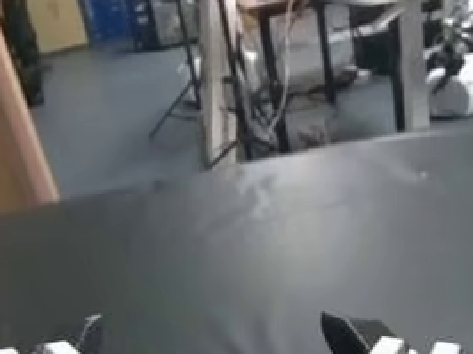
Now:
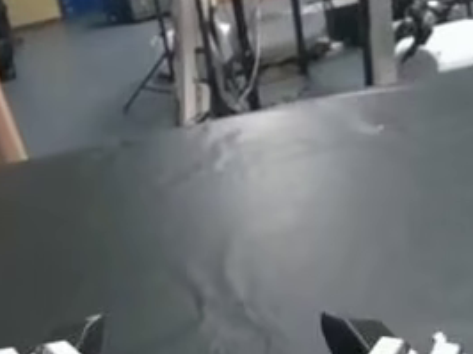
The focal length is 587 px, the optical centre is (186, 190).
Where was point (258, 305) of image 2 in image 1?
out of view
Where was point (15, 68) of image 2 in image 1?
[43, 94]
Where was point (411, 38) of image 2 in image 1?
[442, 69]
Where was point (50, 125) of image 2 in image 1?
[77, 151]
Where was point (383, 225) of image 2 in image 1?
[431, 284]
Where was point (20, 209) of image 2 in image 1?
[52, 253]
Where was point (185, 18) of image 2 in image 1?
[213, 48]
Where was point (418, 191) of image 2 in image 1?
[467, 247]
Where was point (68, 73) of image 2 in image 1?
[95, 99]
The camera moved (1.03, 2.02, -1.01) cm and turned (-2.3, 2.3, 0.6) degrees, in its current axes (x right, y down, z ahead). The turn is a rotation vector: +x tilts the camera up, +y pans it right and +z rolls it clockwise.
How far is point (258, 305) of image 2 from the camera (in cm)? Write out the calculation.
Same point in image 1: out of view, so can't triangulate
Estimated depth ≈ 34.7 cm
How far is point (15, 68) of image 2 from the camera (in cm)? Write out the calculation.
Same point in image 1: (43, 94)
Lens distortion: small
Without the rotation = (43, 94) rotated by (2.3, -2.3, -0.6) degrees = (15, 70)
Parallax in y = 70 - 68 = 2 px, too small to triangulate
Estimated depth ≈ 534.9 cm
